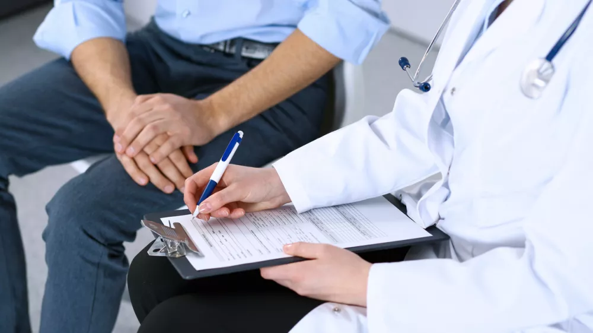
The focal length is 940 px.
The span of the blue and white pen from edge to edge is 1.0 centimetres.
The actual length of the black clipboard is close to 29.7 centimetres.
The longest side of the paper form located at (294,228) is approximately 29.9 centimetres.
